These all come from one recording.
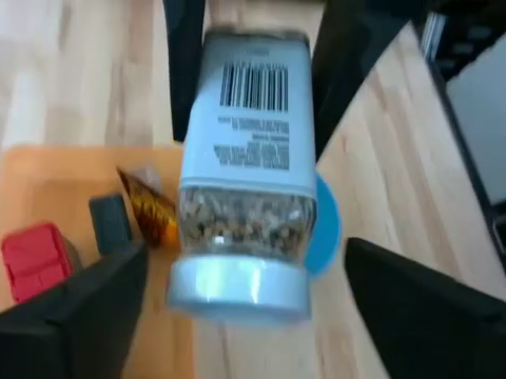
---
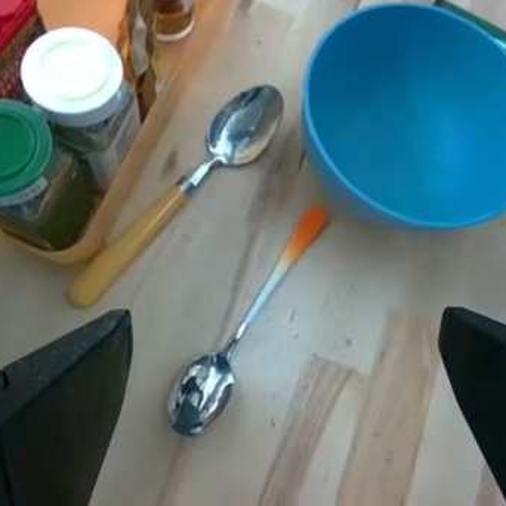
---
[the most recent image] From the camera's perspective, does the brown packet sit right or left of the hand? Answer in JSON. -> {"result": "left"}
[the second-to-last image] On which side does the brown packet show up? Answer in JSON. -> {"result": "left"}
